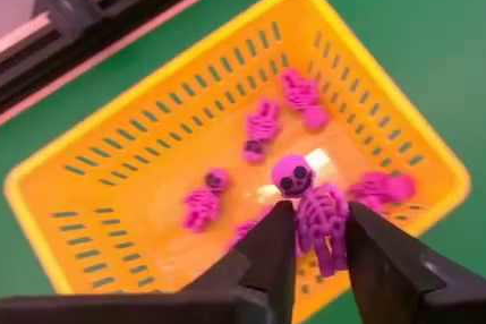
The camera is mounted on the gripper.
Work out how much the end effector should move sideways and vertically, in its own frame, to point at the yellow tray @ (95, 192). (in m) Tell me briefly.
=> Shift 0.110 metres to the left and 0.027 metres down.
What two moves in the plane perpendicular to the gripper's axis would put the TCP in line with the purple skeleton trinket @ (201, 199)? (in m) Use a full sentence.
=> Move the gripper 0.056 metres to the left and 0.034 metres down.
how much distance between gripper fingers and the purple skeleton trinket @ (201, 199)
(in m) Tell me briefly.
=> I estimate 0.104 metres.
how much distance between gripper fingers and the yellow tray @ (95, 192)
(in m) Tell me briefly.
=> I estimate 0.136 metres.
